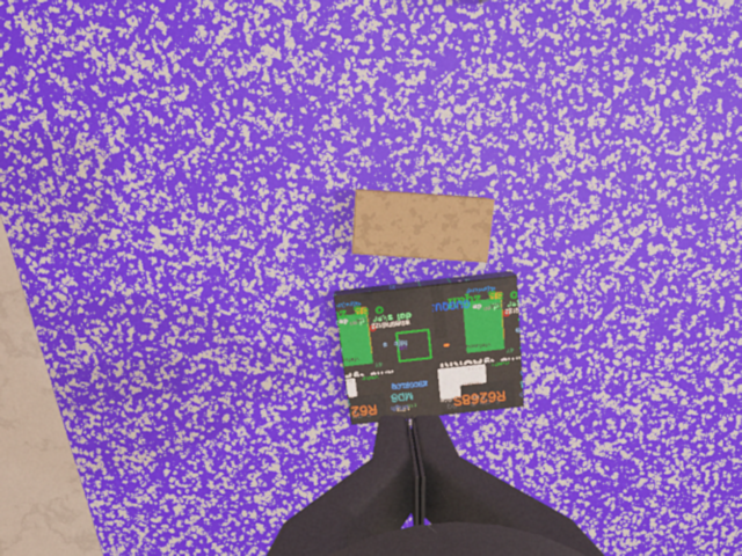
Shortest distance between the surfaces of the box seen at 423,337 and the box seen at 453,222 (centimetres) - 0.9 centimetres
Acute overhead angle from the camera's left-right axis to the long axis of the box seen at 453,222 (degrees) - 4°
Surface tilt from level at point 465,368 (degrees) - 0°
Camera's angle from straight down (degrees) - 12°
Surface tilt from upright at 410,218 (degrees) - 90°
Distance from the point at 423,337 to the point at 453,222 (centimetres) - 5.7 centimetres
